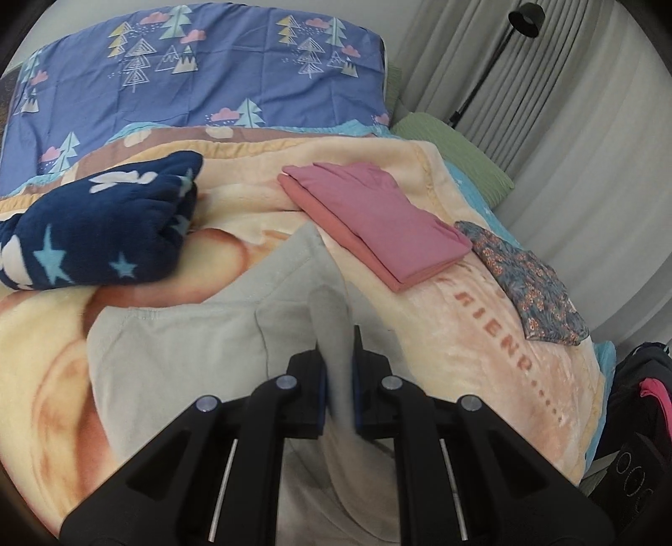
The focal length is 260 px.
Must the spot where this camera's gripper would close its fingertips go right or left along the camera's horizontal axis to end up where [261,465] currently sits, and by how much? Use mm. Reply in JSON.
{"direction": "left", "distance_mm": 18}

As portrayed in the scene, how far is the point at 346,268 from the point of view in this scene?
0.939 feet

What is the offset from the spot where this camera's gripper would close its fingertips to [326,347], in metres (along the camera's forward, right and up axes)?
(-0.027, -0.004, 0.001)

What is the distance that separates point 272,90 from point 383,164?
507mm

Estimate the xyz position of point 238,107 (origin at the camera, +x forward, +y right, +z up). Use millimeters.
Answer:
(661, -309, 500)

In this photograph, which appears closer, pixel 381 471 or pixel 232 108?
pixel 381 471

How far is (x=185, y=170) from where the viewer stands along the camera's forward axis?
247 millimetres

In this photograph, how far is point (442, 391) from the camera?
0.21 meters

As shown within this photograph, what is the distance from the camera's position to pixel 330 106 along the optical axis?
2.627ft

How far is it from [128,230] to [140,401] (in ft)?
0.42

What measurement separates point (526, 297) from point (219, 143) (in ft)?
1.96

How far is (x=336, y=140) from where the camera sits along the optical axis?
1.636 feet

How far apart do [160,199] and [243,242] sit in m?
0.11

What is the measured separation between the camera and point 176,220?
235 mm

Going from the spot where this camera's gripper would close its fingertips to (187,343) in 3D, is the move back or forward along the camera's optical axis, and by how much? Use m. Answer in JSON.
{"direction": "forward", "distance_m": 0.035}

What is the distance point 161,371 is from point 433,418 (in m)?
0.18

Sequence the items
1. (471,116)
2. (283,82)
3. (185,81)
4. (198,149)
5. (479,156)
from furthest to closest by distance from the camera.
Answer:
(471,116) → (479,156) → (283,82) → (185,81) → (198,149)

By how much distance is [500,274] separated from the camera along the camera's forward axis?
1.169 feet

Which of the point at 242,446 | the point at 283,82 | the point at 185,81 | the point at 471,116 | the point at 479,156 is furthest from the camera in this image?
the point at 471,116

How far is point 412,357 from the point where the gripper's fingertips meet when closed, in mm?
133

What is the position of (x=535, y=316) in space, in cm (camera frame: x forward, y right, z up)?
(28.7, 28.9, -7.3)

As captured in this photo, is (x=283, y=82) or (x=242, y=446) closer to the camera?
(x=242, y=446)

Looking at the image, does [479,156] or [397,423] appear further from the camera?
[479,156]

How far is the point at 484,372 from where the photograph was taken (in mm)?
234

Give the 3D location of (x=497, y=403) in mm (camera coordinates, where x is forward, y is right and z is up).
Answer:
(210, 174, -149)

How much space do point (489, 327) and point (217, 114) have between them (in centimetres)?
85.7

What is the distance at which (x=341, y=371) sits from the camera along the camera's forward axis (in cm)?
9.6
